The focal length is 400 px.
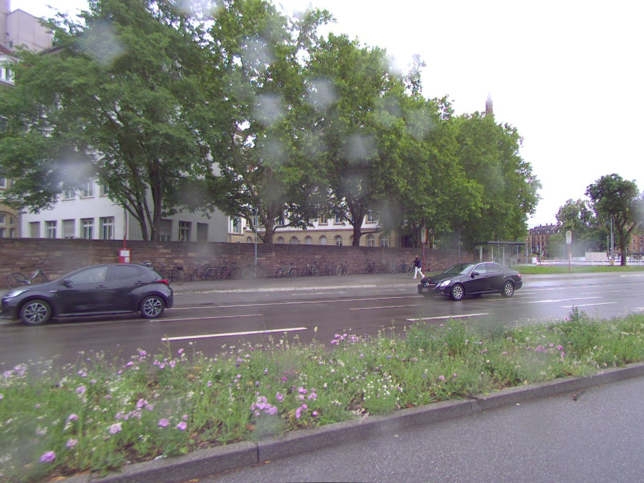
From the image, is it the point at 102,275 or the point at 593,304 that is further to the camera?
the point at 102,275

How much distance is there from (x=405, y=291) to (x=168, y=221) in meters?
20.9

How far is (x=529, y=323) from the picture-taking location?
6974 millimetres

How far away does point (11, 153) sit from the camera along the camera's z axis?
15.9 m

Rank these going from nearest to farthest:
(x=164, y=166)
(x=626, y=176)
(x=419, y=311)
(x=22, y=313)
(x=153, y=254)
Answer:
(x=419, y=311) < (x=22, y=313) < (x=164, y=166) < (x=153, y=254) < (x=626, y=176)

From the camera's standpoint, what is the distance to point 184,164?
18.7 metres

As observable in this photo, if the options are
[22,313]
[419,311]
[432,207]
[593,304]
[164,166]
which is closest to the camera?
[419,311]

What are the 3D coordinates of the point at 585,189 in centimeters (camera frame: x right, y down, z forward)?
(3301, -622, 4890)

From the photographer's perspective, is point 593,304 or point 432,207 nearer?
point 593,304

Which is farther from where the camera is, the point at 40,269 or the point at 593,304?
the point at 40,269

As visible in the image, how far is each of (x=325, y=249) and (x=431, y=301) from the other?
14556 mm

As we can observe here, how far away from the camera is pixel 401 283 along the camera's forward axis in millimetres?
23129

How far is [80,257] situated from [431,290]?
16967 millimetres

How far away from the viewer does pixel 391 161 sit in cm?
2399

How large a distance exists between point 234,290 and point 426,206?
16.8 m

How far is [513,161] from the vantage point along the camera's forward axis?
48.0m

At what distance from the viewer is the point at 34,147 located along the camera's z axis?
52.8ft

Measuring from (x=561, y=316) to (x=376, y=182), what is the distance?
17.6 metres

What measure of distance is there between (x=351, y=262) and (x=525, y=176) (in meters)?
28.8

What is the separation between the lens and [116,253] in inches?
811

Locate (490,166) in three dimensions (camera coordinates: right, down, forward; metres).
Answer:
(14.82, -6.33, 34.64)

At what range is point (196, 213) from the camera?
34.3 meters

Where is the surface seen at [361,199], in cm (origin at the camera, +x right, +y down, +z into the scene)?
(313, -324, 3140)
